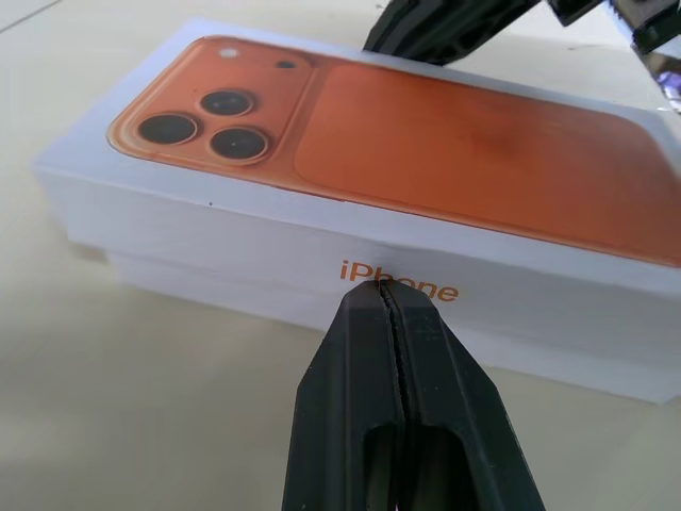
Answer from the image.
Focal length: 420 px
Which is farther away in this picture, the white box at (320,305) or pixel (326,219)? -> The white box at (320,305).
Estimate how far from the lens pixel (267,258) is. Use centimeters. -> 10.3 cm.
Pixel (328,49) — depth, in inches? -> 6.0 in.
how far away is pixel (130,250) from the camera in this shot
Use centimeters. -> 11.1 cm.
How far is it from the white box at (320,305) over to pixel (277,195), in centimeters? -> 3.3 cm.
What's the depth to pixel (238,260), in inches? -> 4.2 in.
